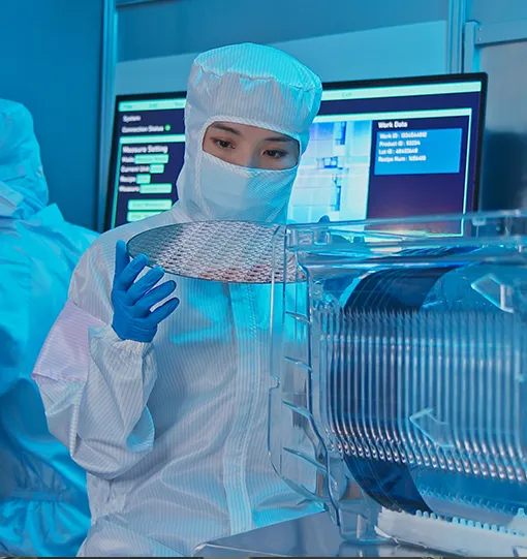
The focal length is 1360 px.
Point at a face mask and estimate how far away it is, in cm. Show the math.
Position in the image: (243, 191)
Edge pixels: (196, 183), (288, 199)
Size in pixels = √((288 − 196)² + (199 − 183)²) = 93 px
Physical size ≈ 15.3 cm
Distance from the camera = focal length × physical size / size in pixels = 1360 × 15.3 / 93 = 223.7 cm
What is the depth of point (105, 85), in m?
3.495
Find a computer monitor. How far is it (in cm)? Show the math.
Position in the image: (341, 151)
Edge pixels: (112, 163), (481, 142)
Size in pixels = √((481 − 112)² + (163 − 142)²) = 370 px
Physical size ≈ 80.6 cm
Distance from the camera = focal length × physical size / size in pixels = 1360 × 80.6 / 370 = 296.3 cm
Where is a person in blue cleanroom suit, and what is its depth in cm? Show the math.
Position in the image: (195, 350)
Edge pixels: (133, 553), (249, 44)
Size in pixels = √((249 − 133)² + (553 − 44)²) = 522 px
Physical size ≈ 83.7 cm
Distance from the camera = focal length × physical size / size in pixels = 1360 × 83.7 / 522 = 218.1 cm
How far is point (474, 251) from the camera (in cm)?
154.5
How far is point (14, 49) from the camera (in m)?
3.240
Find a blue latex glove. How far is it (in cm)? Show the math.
Position in the image: (138, 298)
Edge pixels: (125, 243), (145, 342)
Size in pixels = √((145 − 125)² + (342 − 243)²) = 101 px
Physical size ≈ 14.6 cm
Distance from the camera = focal length × physical size / size in pixels = 1360 × 14.6 / 101 = 196.6 cm
